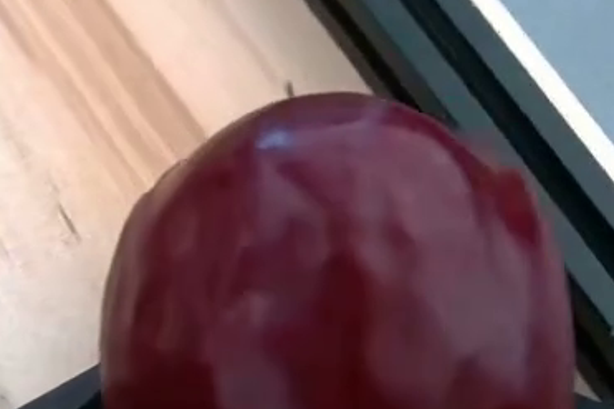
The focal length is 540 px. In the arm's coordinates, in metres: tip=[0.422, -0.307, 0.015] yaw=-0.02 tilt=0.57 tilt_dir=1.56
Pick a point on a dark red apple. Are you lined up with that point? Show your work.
Dark red apple: pixel (335, 338)
Going straight down, the gripper lands at: (309, 371)
Error right in the image: about -0.002 m
Error up in the image: about 0.001 m
Image right, in the arm's axes = (cos(yaw), sin(yaw)) = (cos(-0.02), sin(-0.02)) = (1.000, -0.020)
Image up, in the arm's axes = (-sin(yaw), cos(yaw)) = (0.020, 1.000)
Move = error right * image right + error up * image up = -0.002 * (1.000, -0.020) + 0.001 * (0.020, 1.000) = (-0.002, 0.001) m
Goal = tip + move = (0.422, -0.307) + (-0.002, 0.001) = (0.420, -0.306) m
Distance to move = sqrt((-0.002)^2 + 0.001^2) = 0.002 m
Lined up (within 0.02 m)? 0.002 < 0.02, so yes
